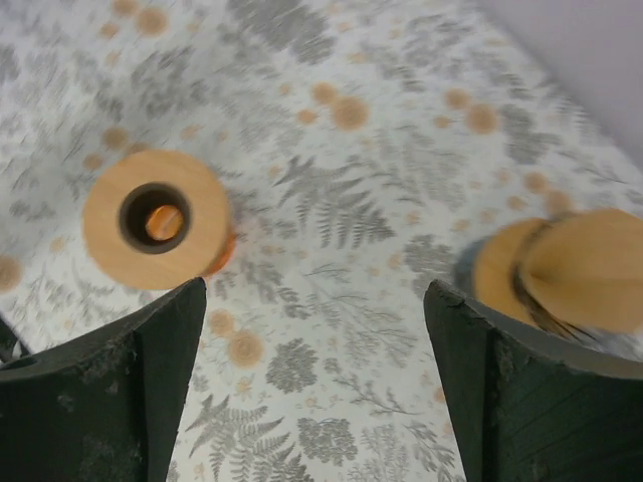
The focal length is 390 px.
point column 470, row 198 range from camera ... 49.2 cm
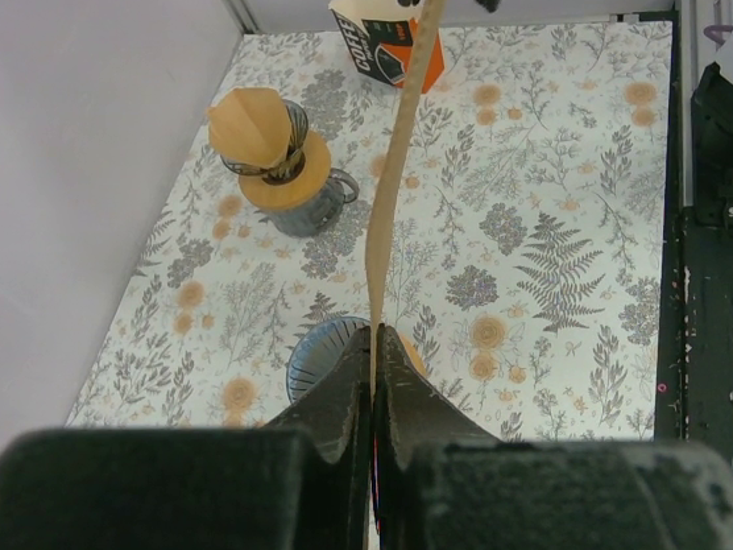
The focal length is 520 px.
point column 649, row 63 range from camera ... 68.8 cm
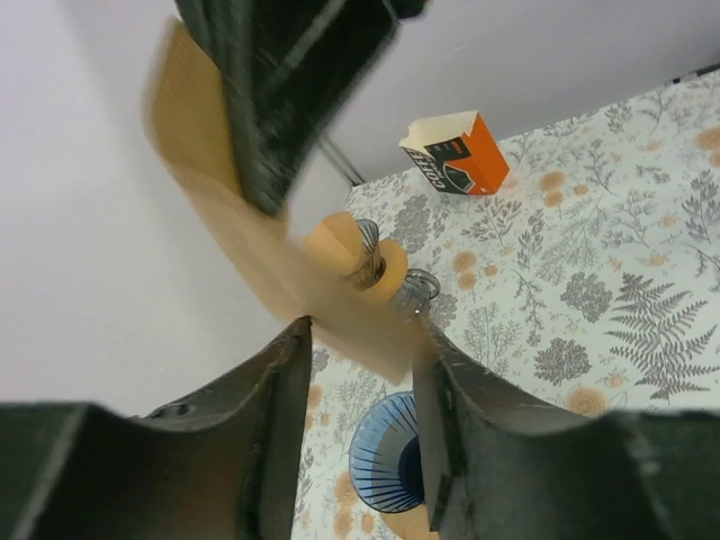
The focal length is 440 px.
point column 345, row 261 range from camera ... 59.5 cm
